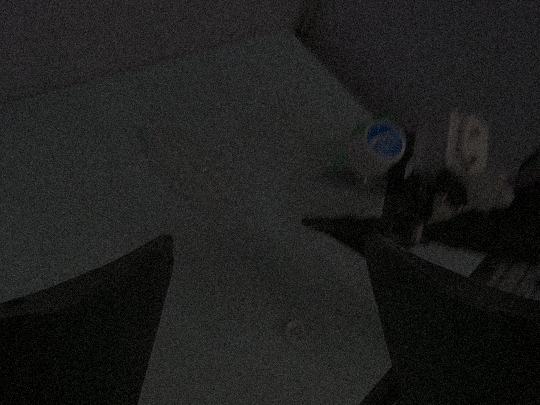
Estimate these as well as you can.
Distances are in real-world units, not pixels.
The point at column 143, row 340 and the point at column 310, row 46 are 93.1 cm apart.
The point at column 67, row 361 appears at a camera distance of 7.4 cm.
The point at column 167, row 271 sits 14.2 cm from the camera.
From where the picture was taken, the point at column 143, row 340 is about 11.5 cm away.
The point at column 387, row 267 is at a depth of 12.2 cm.
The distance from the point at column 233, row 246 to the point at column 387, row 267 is 41.8 cm.
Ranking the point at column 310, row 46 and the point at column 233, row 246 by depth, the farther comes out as the point at column 310, row 46.
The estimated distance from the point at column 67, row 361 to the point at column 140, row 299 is 3.9 cm.
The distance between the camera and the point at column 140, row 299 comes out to 11.3 cm.
